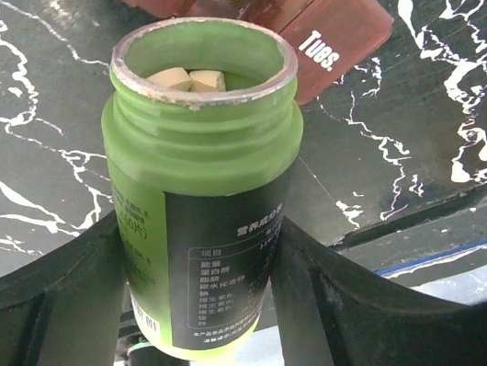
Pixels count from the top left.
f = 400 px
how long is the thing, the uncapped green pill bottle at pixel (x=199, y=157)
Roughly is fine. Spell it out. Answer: Ten centimetres
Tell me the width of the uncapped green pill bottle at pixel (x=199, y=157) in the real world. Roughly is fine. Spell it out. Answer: Four centimetres
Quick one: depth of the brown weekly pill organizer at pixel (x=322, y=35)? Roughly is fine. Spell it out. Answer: Twelve centimetres
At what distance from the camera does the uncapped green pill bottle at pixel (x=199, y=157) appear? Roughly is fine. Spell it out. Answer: Eight centimetres
